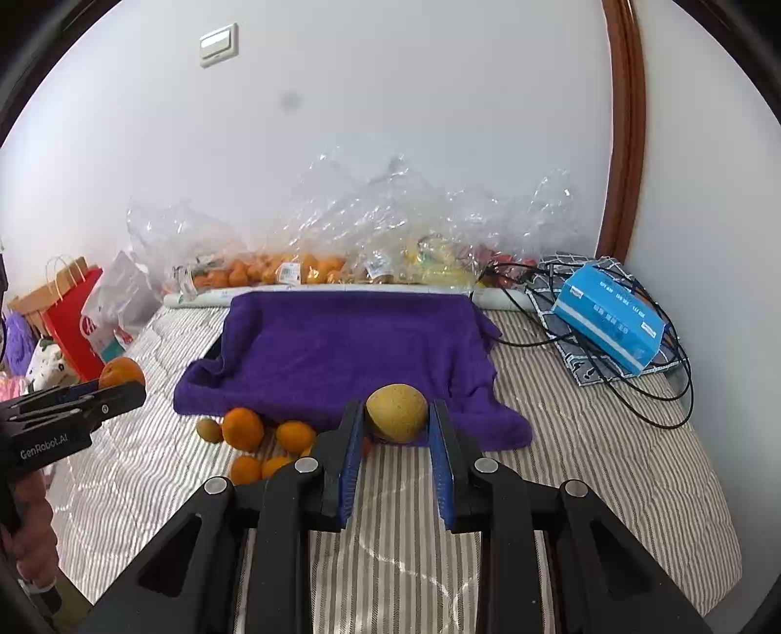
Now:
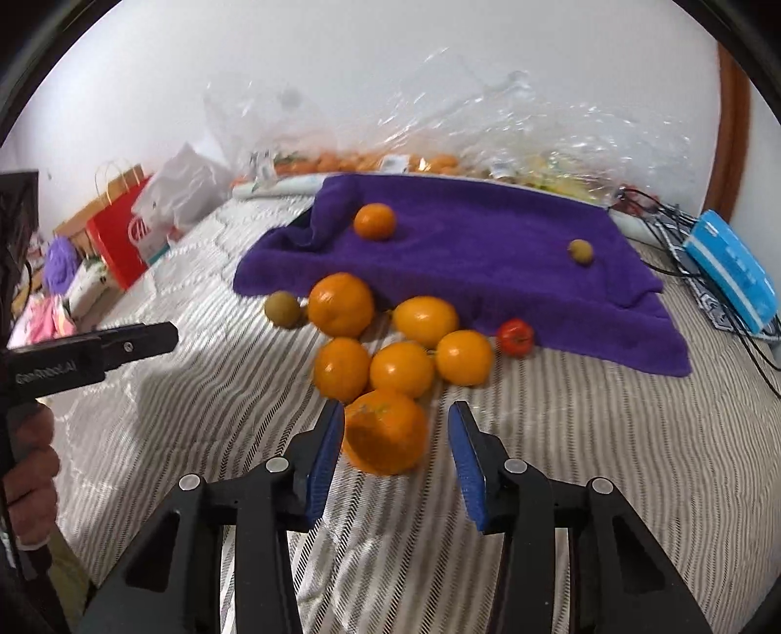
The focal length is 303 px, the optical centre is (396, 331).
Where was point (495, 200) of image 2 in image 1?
[368, 306]
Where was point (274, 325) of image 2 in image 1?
[204, 440]
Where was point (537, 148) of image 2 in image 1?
[412, 237]
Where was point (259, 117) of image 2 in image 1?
[175, 241]
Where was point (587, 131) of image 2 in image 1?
[458, 214]
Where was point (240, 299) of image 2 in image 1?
[180, 417]
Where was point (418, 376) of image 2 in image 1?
hidden
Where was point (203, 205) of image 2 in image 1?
[142, 307]
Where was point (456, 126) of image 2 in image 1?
[340, 228]
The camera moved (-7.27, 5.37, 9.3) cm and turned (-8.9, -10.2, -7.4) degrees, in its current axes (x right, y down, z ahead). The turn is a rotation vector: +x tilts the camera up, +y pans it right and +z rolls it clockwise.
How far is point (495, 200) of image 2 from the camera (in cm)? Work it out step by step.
Same point in image 1: (368, 306)
Lens distortion: too large to triangulate
Depth ≈ 31.9 cm
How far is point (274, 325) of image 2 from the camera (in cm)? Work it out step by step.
Same point in image 1: (204, 440)
Lens distortion: too large to triangulate
Depth ≈ 21.5 cm
